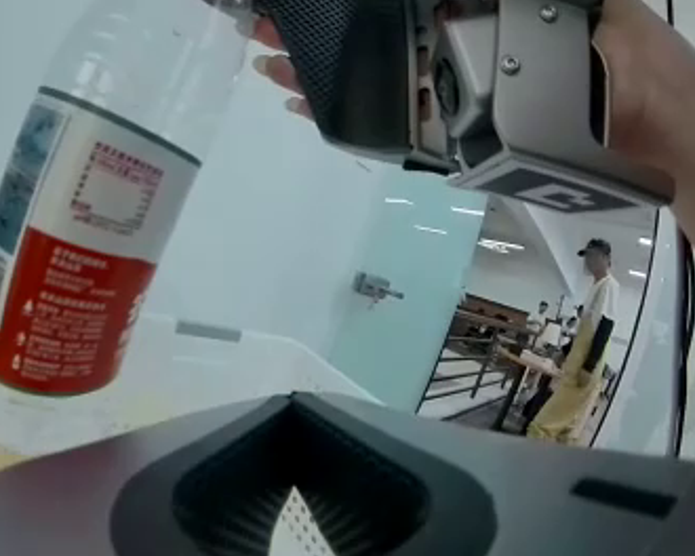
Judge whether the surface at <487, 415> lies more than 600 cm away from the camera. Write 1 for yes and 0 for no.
0
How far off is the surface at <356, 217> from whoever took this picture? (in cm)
about 115.8 cm
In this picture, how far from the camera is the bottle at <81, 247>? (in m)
about 0.086 m
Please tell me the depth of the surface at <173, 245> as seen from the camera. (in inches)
about 28.6 in
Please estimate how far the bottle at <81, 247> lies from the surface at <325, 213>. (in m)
about 0.984 m
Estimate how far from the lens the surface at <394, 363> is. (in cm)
about 149.8 cm
